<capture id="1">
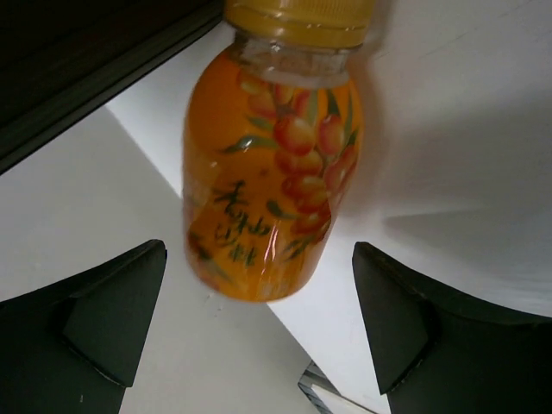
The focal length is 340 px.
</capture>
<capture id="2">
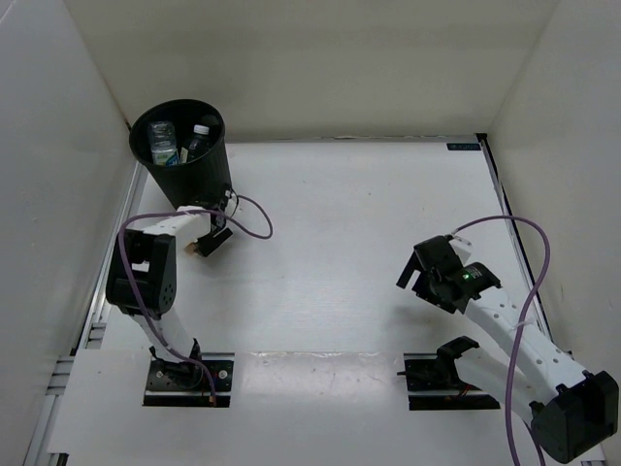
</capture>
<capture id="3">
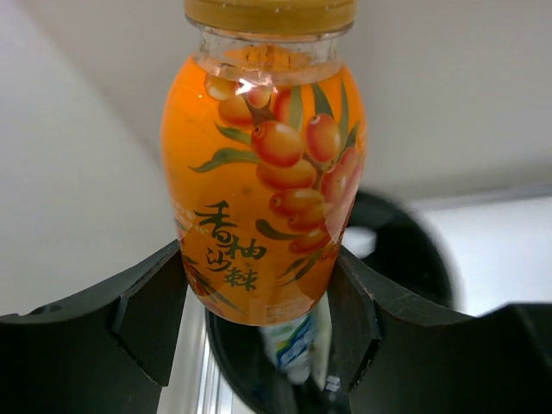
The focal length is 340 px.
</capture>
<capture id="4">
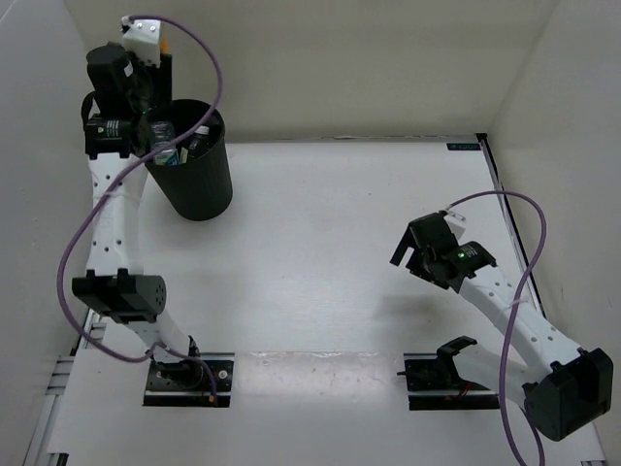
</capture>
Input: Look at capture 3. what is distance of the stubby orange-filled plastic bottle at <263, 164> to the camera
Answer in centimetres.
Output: 8.1 centimetres
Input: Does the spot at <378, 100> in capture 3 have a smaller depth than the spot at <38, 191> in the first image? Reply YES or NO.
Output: NO
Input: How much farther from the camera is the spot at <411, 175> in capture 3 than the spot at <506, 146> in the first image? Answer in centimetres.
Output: 48.3 centimetres
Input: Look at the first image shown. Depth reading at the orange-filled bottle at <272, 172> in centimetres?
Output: 9.8 centimetres
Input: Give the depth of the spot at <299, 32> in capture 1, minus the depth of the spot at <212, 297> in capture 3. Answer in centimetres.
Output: -3.8 centimetres
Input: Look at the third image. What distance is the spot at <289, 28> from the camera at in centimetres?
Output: 7.0 centimetres
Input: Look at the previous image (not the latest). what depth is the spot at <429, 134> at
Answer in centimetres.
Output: 50.3 centimetres
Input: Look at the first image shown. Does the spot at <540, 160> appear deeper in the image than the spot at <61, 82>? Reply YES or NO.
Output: YES
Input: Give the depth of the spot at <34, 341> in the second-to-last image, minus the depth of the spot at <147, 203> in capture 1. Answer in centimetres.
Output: -33.3 centimetres
